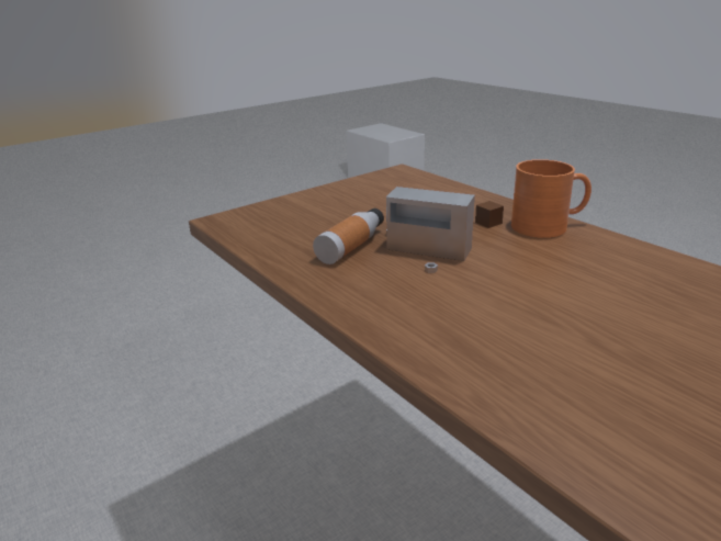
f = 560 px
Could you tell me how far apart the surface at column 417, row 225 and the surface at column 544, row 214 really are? About 8.2 inches.
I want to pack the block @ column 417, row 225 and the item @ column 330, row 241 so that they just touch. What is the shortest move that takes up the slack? About 1.1 inches.
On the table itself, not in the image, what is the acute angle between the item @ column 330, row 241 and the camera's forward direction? About 33 deg.
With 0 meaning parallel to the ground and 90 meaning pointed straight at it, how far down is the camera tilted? About 27 deg.
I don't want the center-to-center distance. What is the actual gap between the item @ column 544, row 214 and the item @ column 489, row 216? About 0.6 inches.
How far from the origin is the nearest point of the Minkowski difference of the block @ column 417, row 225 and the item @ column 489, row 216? About 3.4 inches.
